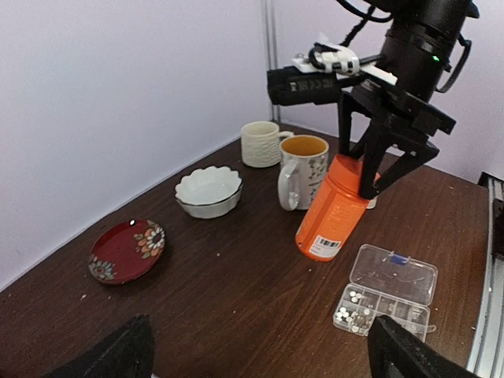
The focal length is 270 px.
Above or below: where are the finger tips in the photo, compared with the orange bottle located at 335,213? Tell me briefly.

In the photo, the finger tips are below the orange bottle located at 335,213.

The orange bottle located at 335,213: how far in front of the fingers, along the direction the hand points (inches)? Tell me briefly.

Approximately 6.3 inches.

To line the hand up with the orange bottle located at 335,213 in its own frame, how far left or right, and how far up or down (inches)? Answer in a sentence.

It's 2.8 inches to the right and 1.2 inches down in the gripper's frame.

